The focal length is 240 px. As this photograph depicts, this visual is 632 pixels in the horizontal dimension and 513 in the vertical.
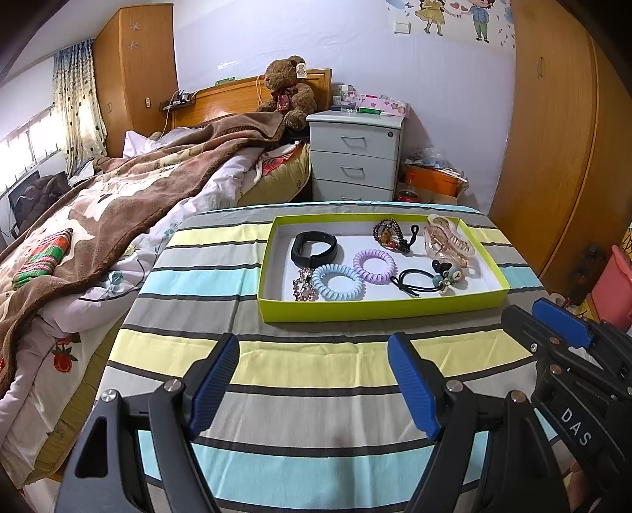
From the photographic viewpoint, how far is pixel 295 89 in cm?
96.3

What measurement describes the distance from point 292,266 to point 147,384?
0.700ft

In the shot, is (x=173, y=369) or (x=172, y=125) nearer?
(x=173, y=369)

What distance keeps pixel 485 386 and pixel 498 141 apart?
56.89 inches

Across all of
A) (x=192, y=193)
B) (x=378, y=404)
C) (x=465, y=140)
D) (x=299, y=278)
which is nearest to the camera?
(x=378, y=404)

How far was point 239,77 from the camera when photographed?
127.6 centimetres

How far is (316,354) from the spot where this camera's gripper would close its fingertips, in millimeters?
88

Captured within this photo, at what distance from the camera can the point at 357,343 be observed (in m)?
0.21

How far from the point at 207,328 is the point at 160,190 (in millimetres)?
714

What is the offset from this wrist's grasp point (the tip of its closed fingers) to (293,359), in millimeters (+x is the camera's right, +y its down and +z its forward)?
(-16, 44, 75)

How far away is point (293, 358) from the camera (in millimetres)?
207

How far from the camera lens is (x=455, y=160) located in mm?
1126

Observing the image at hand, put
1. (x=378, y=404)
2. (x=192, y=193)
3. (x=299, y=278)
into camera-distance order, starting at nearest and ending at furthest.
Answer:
(x=378, y=404) < (x=299, y=278) < (x=192, y=193)

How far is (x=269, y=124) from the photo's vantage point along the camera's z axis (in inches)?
39.90

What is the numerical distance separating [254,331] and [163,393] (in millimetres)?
163

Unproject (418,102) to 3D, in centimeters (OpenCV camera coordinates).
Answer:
(59.2, -94.1, 101.4)

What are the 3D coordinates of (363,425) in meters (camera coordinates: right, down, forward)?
(0.040, 0.120, 0.159)

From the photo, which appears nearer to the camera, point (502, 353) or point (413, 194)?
point (502, 353)

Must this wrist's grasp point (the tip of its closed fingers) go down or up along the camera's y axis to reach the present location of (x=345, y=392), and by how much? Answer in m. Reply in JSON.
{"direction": "down", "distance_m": 0.065}

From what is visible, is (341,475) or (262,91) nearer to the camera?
(341,475)

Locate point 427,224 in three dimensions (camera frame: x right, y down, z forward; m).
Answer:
(0.164, -0.067, 0.316)

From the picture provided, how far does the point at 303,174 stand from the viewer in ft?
3.43

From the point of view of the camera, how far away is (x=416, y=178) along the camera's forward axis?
1.10 meters

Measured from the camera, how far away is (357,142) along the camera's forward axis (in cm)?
90.1

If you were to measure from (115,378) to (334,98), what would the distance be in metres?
1.48

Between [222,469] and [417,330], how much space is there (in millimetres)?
217

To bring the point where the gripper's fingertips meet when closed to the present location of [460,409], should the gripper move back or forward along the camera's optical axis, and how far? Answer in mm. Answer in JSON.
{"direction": "back", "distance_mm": 72}
